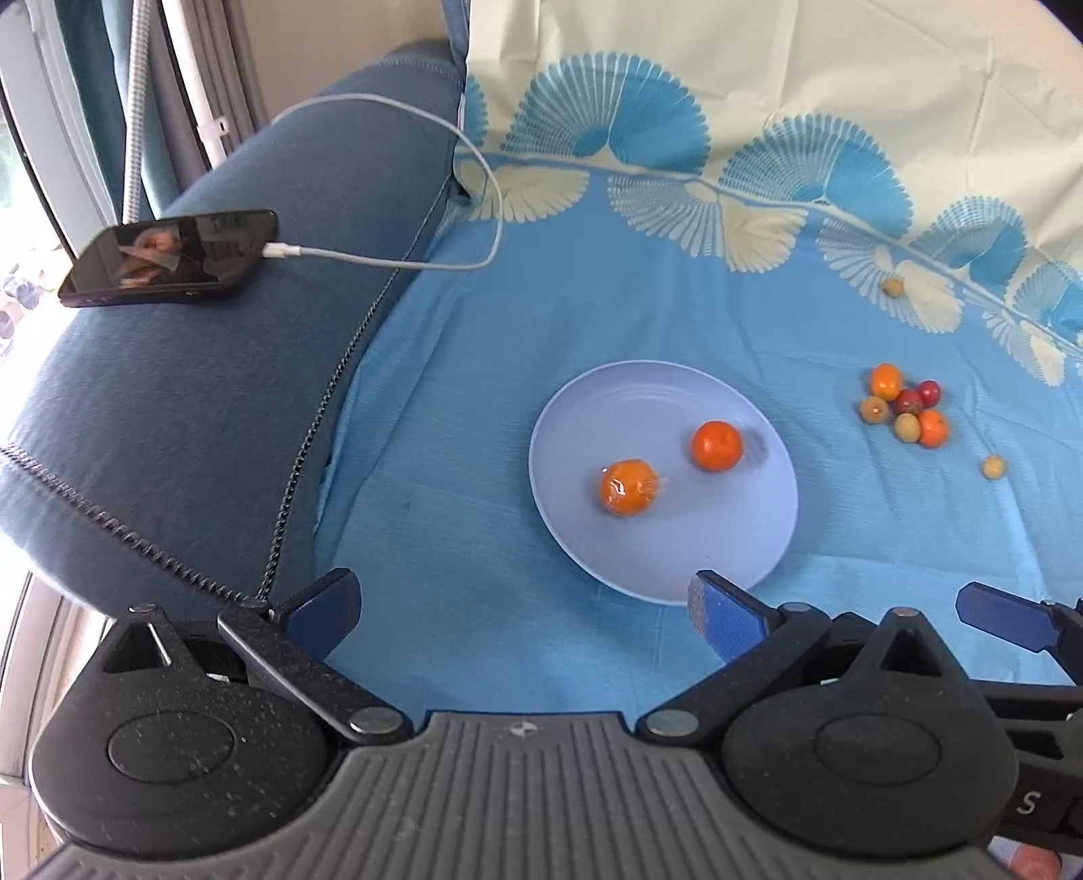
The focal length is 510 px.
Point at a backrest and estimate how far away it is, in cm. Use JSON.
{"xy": [744, 81], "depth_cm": 44.4}
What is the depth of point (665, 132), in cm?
51.5
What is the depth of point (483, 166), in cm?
54.9
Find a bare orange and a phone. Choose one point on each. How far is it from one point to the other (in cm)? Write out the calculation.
Bare orange: pixel (715, 445), depth ≈ 34.5 cm
Phone: pixel (170, 258), depth ≈ 23.0 cm
Difference in the image plane ≈ 36.7 cm
Depth difference = 34.5 − 23.0 = 11.5 cm
Straight-line distance = √(difference in the image plane² + depth difference²) = √(36.7² + 11.5²) = 38.5 cm
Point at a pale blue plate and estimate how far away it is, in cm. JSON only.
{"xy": [677, 562], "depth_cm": 31.6}
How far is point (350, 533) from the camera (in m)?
0.32
